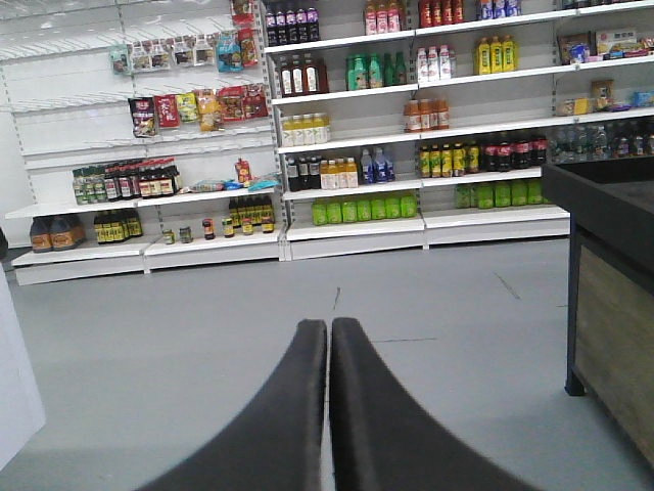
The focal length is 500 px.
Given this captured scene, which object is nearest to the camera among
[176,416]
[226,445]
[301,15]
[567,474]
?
[226,445]

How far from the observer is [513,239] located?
10.249ft

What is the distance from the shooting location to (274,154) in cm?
341.9

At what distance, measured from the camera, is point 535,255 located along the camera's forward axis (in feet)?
9.334

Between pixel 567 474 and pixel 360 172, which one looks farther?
pixel 360 172

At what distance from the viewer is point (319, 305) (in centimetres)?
247.9

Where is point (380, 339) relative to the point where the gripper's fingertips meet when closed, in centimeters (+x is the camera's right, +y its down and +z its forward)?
(22.7, 41.6, 196.3)

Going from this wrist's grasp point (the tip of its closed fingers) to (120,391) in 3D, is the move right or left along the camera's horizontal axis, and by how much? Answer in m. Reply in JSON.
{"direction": "left", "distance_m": 0.774}

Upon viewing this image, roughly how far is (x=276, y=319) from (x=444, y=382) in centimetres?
88.4

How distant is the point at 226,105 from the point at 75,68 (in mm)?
1005

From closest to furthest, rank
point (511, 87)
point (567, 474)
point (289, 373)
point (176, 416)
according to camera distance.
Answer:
1. point (289, 373)
2. point (567, 474)
3. point (176, 416)
4. point (511, 87)

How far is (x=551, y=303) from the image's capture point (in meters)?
2.237

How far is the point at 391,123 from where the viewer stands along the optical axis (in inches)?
130.37

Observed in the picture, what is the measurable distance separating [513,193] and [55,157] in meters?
3.015

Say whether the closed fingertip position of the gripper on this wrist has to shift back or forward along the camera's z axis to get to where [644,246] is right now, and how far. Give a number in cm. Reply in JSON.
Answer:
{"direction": "forward", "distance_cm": 87.3}

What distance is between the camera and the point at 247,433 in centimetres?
7.1

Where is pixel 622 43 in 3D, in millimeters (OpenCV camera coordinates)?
(1764, -1116, 3015)

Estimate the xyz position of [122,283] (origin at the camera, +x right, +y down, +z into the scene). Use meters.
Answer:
(-1.215, 0.315, 3.036)

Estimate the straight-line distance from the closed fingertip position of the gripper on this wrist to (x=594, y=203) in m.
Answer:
1.249

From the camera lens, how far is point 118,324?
8.216 ft

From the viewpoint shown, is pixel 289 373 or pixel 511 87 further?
pixel 511 87

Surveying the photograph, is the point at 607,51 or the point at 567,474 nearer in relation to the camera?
the point at 567,474

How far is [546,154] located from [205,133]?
7.048ft

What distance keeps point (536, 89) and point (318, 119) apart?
139.3cm

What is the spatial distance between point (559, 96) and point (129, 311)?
111.73 inches

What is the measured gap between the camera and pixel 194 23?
3201mm

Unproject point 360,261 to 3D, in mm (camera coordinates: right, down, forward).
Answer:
(209, 183, 3041)
